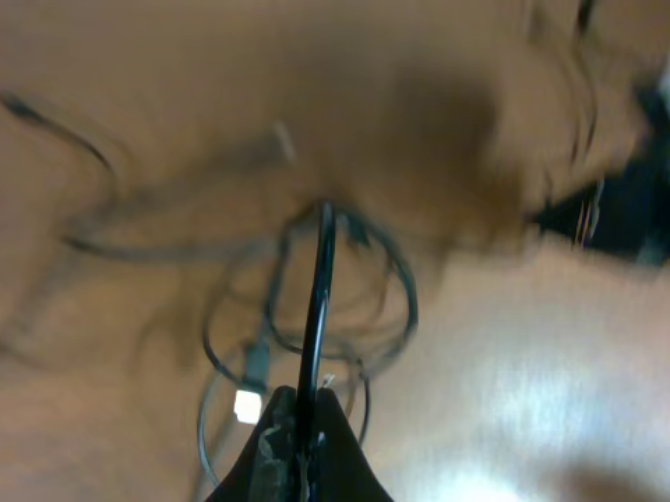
**Question:** Check: point x=616, y=25 nearer than 180 millimeters to camera? Yes or no?
**Answer:** No

**Question:** Point x=129, y=303 — depth?
**Answer:** Approximately 269 millimeters

**Question:** Tell me how far it is between point x=620, y=177 and point x=616, y=25.
**Answer:** Approximately 267 millimeters

**Question:** Point x=550, y=448 is how far from the camera?
**Answer:** Approximately 339 millimeters

**Question:** Distance from camera to point x=620, y=177: does it exceed 500 millimeters? Yes or no?
**Answer:** No

**Question:** How far apart, point to point, are point x=550, y=448 and point x=115, y=477?
**Answer:** Approximately 298 millimeters

